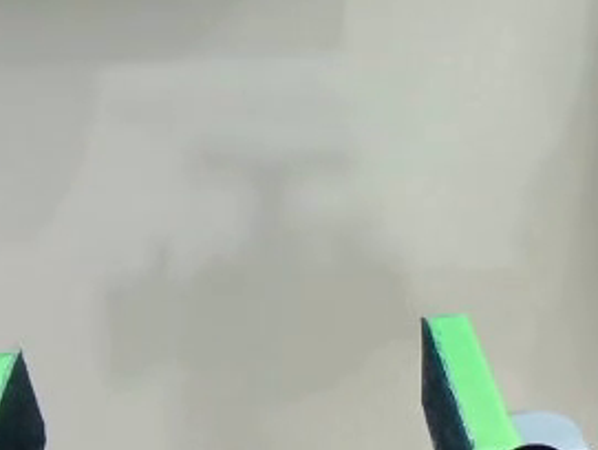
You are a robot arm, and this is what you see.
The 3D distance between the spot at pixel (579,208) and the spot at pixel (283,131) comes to 0.170 meters.
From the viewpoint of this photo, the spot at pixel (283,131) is 0.420 meters away.
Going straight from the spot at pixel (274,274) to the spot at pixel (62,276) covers 0.113 meters.
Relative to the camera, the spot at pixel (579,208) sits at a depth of 0.431 meters.
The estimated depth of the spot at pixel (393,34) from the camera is 0.422 meters.
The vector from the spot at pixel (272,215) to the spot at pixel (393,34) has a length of 0.117 meters.
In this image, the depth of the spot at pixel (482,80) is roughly 0.426 meters.
